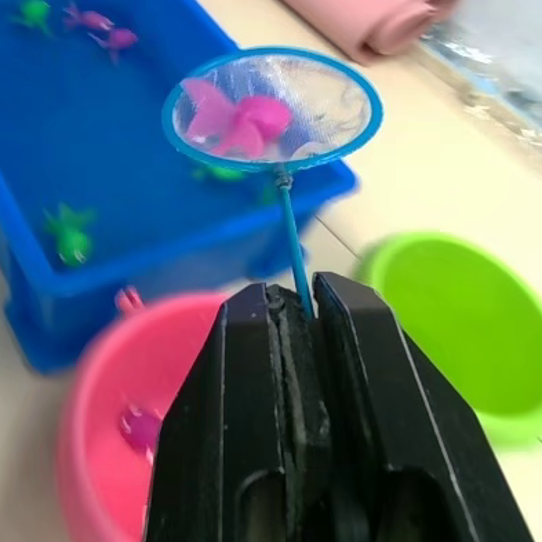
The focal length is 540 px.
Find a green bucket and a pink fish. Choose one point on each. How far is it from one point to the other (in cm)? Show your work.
Green bucket: pixel (466, 309), depth: about 32.9 cm
Pink fish: pixel (93, 19), depth: about 42.2 cm
Offset in the image plane: about 33.8 cm
Depth offset = 42.2 - 32.9 = 9.3 cm
Straight-line distance = sqrt(offset in the image plane^2 + depth offset^2) = sqrt(33.8^2 + 9.3^2) = 35.1 cm
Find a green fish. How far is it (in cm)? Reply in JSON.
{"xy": [72, 240], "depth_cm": 29.6}
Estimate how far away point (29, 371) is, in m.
0.267
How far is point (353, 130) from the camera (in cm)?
17.9
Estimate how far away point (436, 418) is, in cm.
6.1
